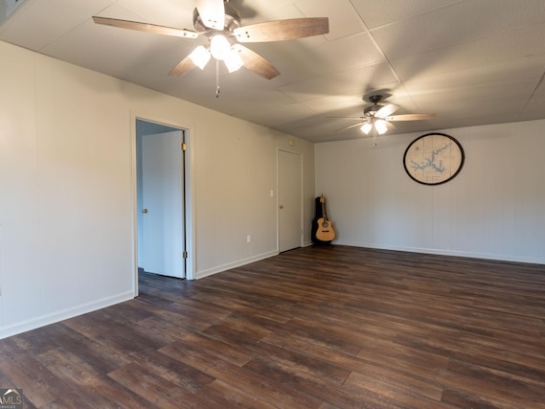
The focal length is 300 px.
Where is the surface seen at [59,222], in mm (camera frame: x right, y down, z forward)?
(-1914, 164, 2631)

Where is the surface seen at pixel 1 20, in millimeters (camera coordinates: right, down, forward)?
(-1943, -1318, 2089)

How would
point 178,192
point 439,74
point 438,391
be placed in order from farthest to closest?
point 178,192
point 439,74
point 438,391

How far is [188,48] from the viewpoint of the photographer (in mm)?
2382

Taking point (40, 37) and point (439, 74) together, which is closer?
point (40, 37)

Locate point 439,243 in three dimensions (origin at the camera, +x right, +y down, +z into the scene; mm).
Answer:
(3088, 728, 5536)

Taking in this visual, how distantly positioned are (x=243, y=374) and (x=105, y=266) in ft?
6.31

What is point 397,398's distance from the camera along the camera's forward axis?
1.67 m

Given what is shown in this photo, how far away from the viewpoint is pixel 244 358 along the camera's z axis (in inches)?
80.9

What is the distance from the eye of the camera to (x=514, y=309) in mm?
2906

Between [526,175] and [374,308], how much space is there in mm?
3903

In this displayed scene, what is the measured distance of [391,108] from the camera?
3.48 meters

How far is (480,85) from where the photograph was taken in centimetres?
323

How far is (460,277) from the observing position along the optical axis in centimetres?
403

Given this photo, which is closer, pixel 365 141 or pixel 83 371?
pixel 83 371

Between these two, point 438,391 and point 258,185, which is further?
point 258,185

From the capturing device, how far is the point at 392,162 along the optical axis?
19.3 ft

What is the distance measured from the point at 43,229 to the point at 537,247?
6622 millimetres

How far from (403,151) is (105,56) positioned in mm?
5117

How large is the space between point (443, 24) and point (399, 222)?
4339mm

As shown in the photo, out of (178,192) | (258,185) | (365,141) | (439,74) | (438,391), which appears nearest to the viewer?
(438,391)

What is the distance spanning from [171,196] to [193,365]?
8.19 feet

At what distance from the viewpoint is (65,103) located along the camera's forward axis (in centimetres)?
266
